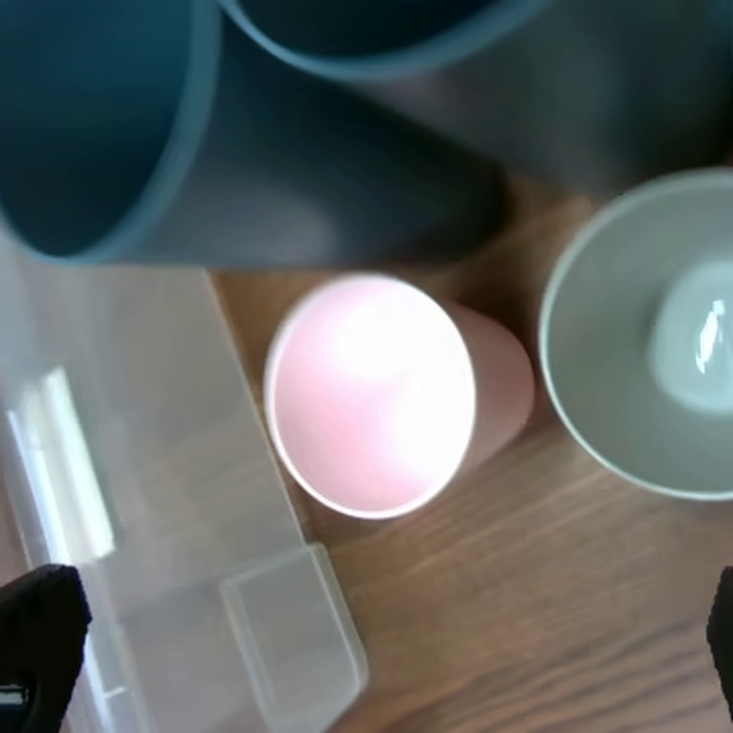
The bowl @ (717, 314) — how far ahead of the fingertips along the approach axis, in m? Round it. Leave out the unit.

0.14

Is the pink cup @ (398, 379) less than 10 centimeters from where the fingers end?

No

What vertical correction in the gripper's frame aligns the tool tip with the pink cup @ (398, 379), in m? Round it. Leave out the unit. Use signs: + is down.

+0.04

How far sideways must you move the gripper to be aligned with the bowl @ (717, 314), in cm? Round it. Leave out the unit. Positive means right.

+11

